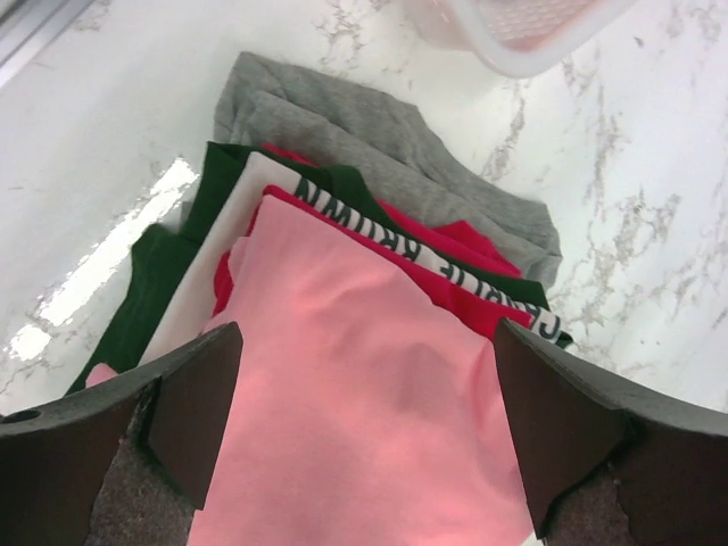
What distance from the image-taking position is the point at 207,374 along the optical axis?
11.7 centimetres

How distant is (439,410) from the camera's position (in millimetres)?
241

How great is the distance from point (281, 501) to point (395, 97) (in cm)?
26.8

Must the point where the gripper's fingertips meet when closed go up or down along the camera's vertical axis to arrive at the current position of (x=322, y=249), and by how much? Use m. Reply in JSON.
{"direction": "up", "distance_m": 0.031}

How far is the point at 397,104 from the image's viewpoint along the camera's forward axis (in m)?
0.314

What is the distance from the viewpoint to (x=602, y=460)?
79 millimetres

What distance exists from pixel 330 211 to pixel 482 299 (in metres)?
0.108

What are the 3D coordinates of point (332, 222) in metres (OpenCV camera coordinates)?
(-0.021, -0.028, 0.244)

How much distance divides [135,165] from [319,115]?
11.8 cm

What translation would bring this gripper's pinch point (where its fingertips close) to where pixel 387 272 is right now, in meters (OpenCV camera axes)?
(0.010, -0.020, 0.086)

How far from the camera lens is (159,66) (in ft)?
0.885

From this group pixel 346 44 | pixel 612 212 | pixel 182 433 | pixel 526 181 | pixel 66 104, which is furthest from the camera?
pixel 612 212

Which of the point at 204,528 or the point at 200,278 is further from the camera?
the point at 200,278

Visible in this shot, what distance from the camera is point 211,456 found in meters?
0.120

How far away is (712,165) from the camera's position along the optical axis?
0.438 meters

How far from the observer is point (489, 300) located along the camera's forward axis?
294 millimetres

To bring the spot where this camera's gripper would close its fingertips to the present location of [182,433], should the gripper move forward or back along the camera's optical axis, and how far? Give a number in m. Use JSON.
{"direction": "back", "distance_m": 0.048}

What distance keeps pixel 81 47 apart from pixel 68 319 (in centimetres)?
16.3

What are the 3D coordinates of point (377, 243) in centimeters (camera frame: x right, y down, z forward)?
(0.4, -1.8, 25.7)

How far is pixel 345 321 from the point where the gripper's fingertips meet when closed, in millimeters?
73

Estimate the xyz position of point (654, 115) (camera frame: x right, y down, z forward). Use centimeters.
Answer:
(25.9, -14.5, 40.3)

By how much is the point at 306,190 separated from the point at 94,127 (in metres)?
0.137

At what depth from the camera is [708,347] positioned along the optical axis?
1.583 feet

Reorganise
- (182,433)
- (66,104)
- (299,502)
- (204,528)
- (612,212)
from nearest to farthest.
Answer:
1. (182,433)
2. (204,528)
3. (299,502)
4. (66,104)
5. (612,212)

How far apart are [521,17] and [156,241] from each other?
0.906 ft

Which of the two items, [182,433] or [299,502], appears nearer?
[182,433]

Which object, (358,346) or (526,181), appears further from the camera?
(526,181)
